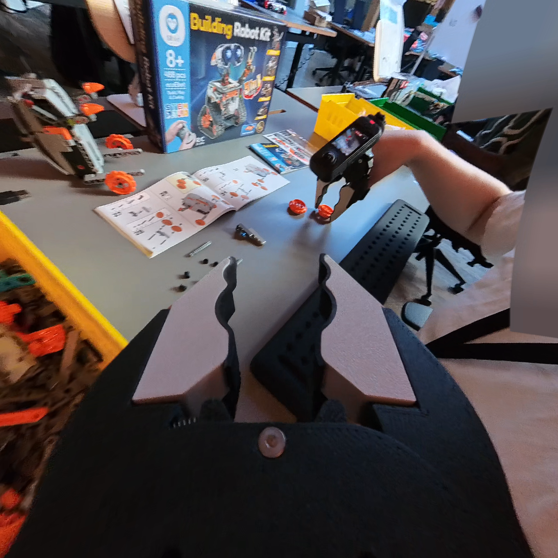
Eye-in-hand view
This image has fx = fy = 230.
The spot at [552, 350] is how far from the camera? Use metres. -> 0.180 m
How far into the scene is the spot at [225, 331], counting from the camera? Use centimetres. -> 8.2 cm
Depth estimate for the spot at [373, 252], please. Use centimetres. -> 45.1 cm
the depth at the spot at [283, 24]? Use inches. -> 19.7 in
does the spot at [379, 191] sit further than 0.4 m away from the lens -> yes
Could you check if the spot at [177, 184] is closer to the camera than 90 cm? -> yes
